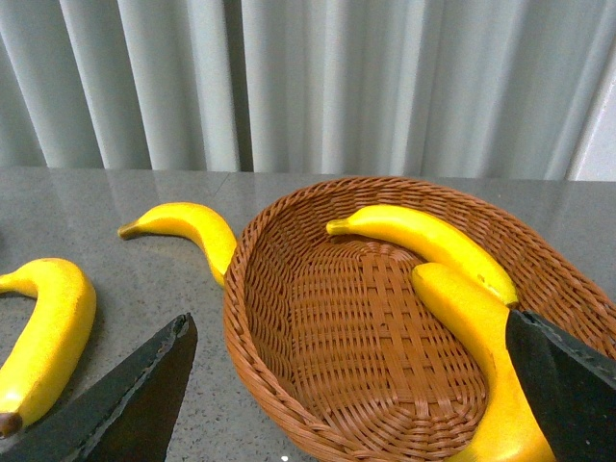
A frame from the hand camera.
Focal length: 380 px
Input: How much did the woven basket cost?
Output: I can't tell the basket's price from this photo.
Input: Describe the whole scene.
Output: A brown woven basket with yellow bananas inside sits on a gray surface, and more bananas lie outside it to the left. A pale curtain hangs in the background. Dark gripper fingers show at the lower left and right of the view.
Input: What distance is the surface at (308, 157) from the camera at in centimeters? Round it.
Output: 66
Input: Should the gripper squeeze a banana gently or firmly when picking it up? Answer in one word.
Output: Gently
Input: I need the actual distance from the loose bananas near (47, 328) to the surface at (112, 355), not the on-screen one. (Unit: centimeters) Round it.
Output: 5
